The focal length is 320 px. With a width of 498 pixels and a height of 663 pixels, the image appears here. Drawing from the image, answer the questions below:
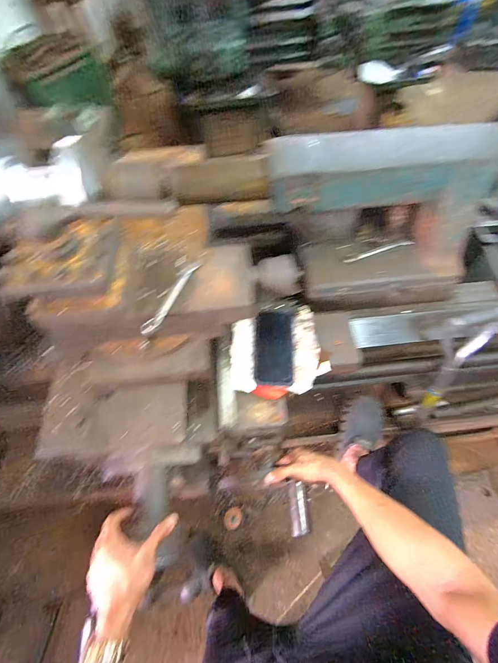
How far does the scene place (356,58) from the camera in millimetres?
2019

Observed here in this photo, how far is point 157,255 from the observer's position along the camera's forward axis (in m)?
0.611

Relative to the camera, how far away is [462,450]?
4.056 ft

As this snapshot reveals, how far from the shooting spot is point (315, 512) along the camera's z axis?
122.5cm

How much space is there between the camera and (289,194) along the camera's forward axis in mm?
635

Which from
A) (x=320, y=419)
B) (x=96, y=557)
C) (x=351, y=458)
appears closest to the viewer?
(x=96, y=557)

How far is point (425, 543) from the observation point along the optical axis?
387 mm

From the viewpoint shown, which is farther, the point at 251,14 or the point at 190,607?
the point at 251,14

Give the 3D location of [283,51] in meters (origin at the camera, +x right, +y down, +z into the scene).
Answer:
(0.224, -1.727, 2.087)

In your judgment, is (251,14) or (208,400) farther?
(251,14)

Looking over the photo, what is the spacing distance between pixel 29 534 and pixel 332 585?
4.027ft

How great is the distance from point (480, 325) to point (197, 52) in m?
2.342

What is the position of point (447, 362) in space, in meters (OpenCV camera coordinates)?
(0.462, 0.075, 0.709)

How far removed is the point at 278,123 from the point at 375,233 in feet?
7.022

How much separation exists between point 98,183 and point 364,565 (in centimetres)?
76.9

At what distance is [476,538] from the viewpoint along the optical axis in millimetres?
1093

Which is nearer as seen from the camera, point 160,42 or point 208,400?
point 208,400

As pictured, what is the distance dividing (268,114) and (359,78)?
25.00 inches

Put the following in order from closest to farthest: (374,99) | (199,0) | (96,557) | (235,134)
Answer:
(96,557), (199,0), (374,99), (235,134)

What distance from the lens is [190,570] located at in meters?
1.171

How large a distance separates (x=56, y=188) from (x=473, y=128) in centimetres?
71.2

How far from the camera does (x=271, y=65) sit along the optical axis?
85.05 inches

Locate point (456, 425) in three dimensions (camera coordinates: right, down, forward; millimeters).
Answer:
(834, 381, 1204)
